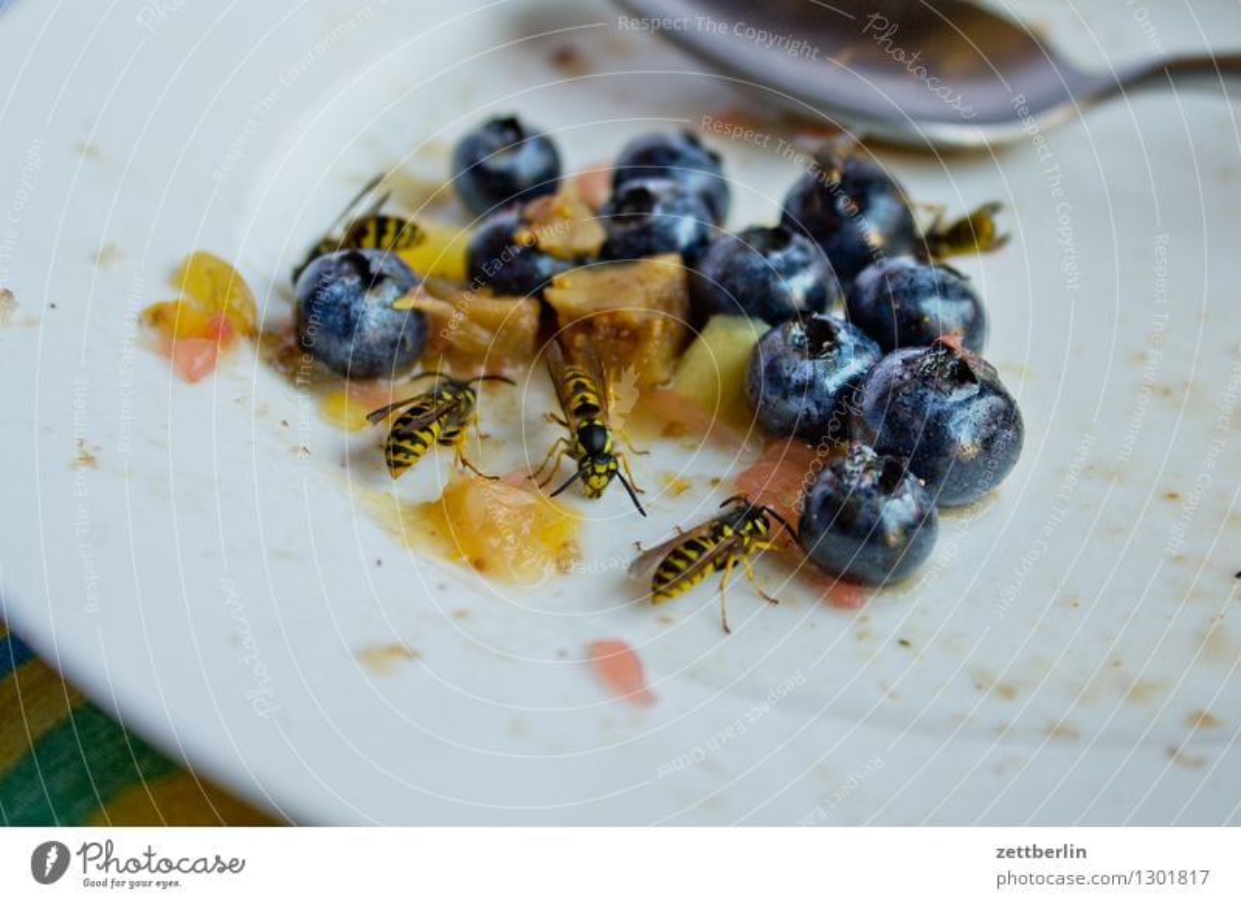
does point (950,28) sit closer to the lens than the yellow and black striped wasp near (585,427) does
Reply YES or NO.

NO

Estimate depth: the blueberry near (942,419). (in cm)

Looks like 18.0 cm.

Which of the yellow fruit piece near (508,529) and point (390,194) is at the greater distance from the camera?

Point (390,194) is more distant.

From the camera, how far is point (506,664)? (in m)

I'd say 0.167 m.

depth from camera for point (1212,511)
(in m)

About 0.194 m from the camera.

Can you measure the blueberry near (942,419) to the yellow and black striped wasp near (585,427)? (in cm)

Somewhere around 3.2 cm.

